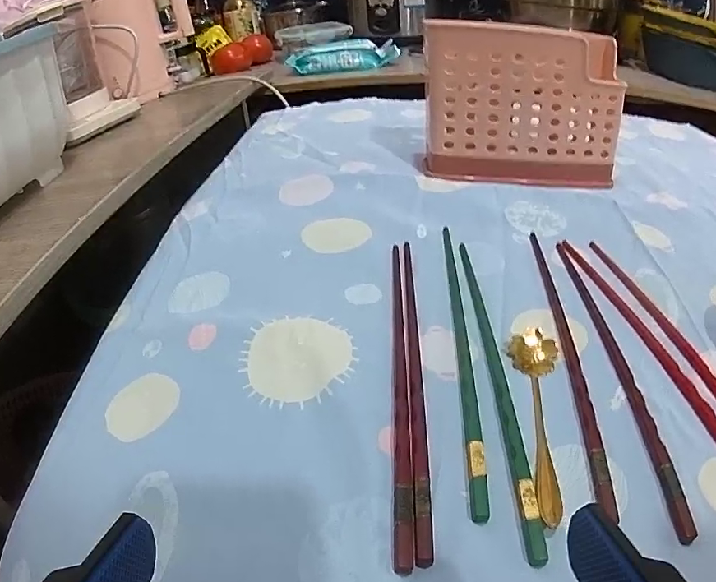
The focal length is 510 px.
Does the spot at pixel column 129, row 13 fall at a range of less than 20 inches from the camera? No
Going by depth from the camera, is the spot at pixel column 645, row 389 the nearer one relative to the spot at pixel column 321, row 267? Yes
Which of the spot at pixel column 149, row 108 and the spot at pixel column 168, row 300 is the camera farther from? The spot at pixel column 149, row 108
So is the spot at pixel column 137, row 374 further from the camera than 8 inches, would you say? Yes
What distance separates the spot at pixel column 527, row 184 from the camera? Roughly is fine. 17 inches
